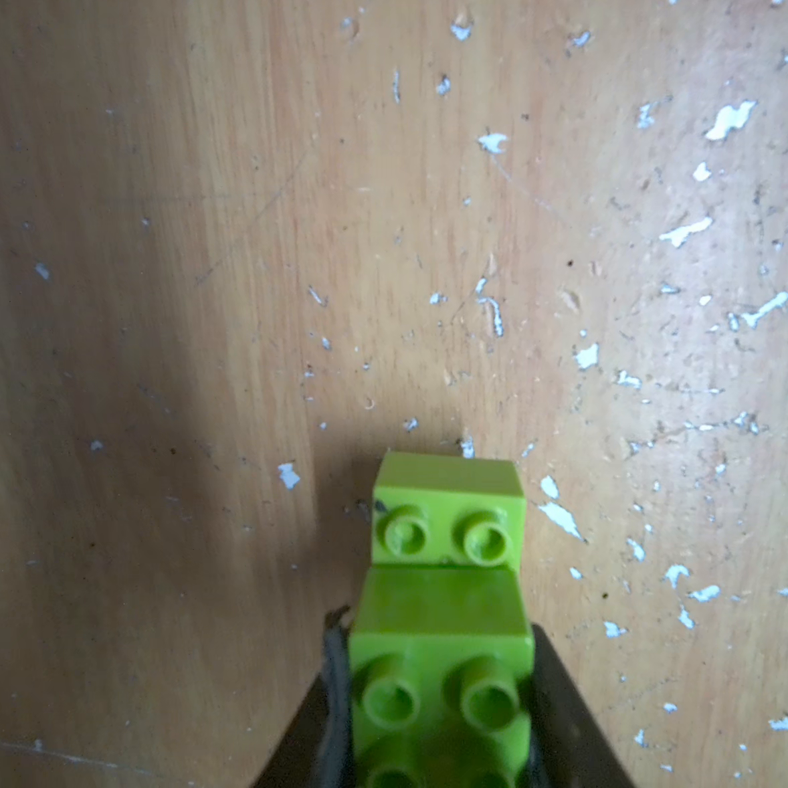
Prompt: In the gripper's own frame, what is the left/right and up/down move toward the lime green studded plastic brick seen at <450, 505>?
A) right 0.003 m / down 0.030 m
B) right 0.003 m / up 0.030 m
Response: B)

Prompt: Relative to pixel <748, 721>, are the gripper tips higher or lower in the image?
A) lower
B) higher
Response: B)

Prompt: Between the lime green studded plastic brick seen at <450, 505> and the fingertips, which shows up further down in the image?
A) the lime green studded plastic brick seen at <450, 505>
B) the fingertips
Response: B)

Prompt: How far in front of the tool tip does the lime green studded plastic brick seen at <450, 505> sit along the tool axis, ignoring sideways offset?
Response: 0.007 m

